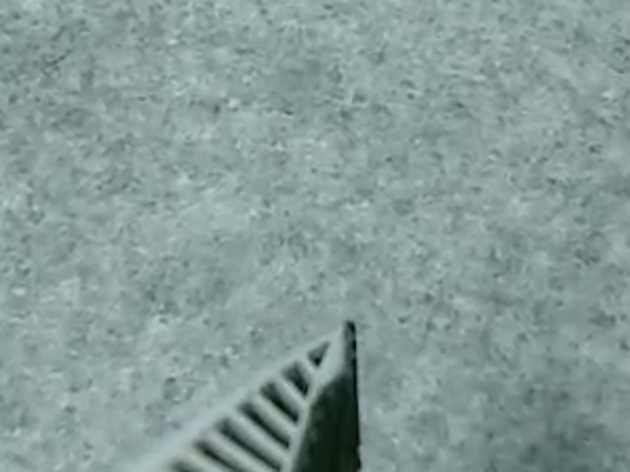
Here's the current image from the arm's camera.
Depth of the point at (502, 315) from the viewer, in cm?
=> 17.8 cm
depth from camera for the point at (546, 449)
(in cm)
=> 16.7 cm
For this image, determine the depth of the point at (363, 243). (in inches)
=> 7.4 in
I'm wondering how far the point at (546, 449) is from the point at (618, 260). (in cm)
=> 3.9 cm
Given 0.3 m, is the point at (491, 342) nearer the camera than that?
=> Yes
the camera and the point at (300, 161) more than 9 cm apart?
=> Yes
